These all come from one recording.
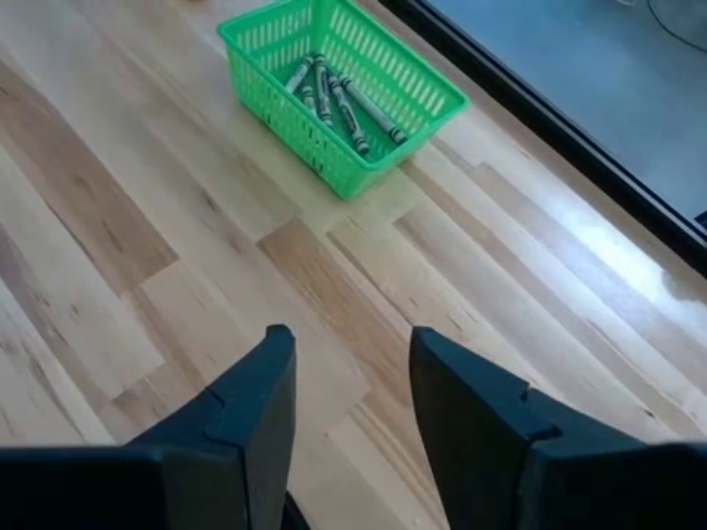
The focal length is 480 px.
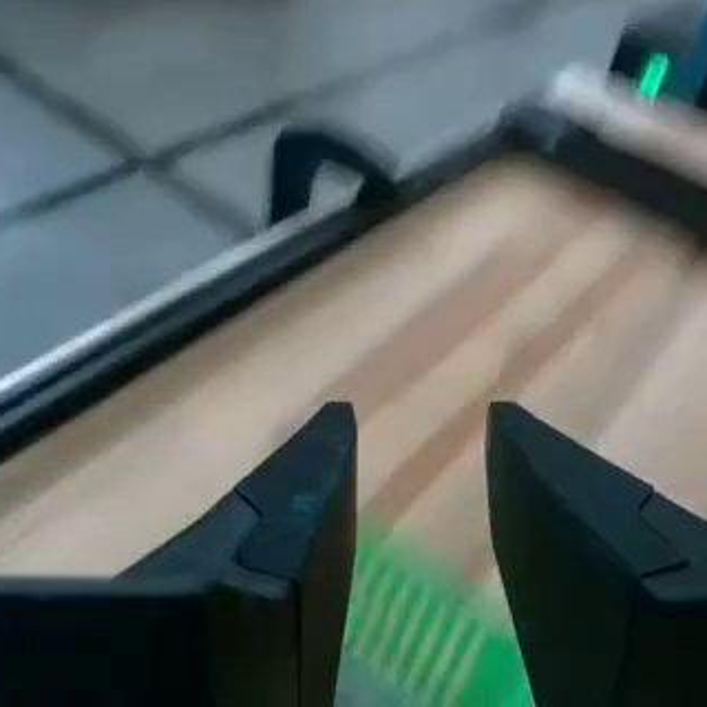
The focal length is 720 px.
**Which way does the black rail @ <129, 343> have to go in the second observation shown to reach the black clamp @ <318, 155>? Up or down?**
up

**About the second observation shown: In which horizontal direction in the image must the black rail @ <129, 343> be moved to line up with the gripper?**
right

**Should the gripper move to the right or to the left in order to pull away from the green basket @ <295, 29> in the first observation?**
right

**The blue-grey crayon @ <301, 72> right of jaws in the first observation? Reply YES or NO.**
NO

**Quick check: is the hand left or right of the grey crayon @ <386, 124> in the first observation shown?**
left

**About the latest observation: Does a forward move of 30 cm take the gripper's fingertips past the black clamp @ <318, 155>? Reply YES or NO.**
NO

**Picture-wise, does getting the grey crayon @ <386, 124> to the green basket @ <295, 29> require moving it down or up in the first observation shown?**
up

